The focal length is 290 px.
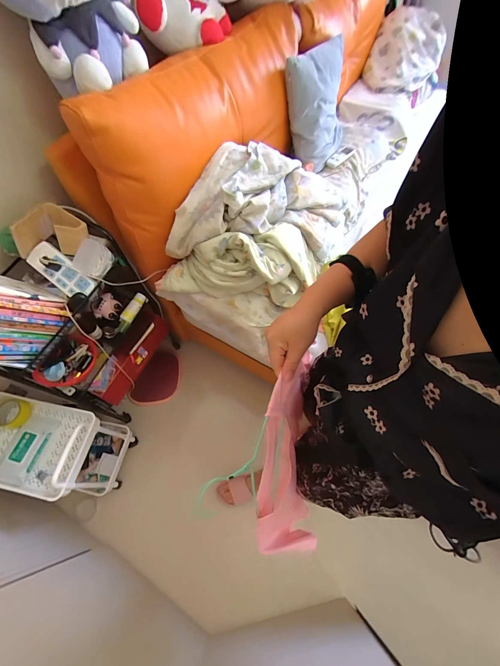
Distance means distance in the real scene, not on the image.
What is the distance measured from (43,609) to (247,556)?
88.3 cm

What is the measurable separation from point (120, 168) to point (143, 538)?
1397 millimetres

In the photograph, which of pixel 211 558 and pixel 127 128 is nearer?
pixel 127 128

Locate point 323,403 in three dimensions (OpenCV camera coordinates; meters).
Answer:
(0.115, 0.111, 0.445)

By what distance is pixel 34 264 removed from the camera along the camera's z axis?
825 millimetres

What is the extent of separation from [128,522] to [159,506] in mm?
147

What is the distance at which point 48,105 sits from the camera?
35.88 inches

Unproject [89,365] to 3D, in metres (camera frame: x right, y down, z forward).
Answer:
(-0.515, 0.107, 0.955)

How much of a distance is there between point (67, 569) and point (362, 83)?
6.965 feet

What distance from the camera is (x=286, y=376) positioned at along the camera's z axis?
42.5 centimetres

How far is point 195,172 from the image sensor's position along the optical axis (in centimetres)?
85.5

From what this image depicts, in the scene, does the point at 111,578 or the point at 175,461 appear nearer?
the point at 111,578

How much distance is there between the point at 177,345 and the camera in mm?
1559

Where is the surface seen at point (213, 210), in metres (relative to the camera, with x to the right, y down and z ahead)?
(-0.096, -0.321, 0.778)

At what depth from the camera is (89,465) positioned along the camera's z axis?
1.224m

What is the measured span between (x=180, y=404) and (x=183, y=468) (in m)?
0.331

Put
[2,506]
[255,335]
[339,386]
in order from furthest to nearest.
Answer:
[2,506]
[255,335]
[339,386]

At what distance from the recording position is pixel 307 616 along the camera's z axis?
0.930 metres

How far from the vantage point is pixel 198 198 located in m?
0.821

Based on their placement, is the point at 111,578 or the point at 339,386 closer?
the point at 339,386

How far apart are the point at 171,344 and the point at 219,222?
878mm

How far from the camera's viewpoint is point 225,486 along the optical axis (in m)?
1.162

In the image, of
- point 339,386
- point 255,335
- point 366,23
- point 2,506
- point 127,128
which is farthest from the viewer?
point 366,23
